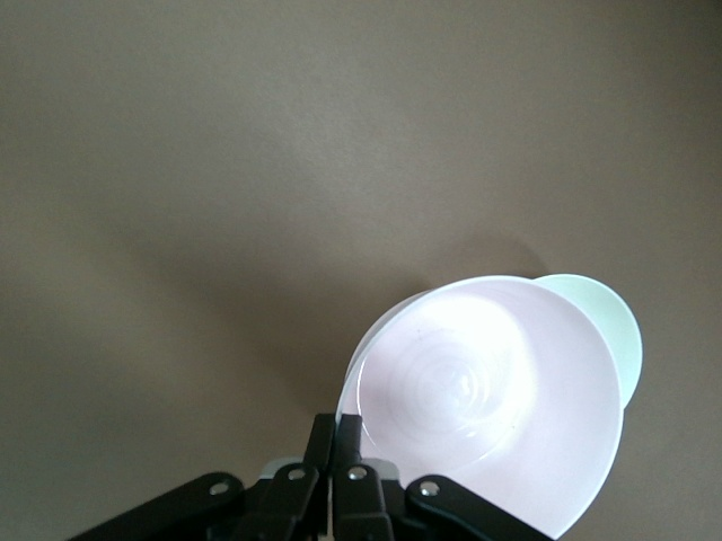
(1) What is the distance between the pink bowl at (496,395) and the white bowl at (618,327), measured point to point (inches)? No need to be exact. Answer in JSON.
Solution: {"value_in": 6}
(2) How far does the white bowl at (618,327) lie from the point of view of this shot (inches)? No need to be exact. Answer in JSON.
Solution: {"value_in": 12}
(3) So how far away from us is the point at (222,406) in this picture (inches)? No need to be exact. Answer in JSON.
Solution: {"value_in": 12}
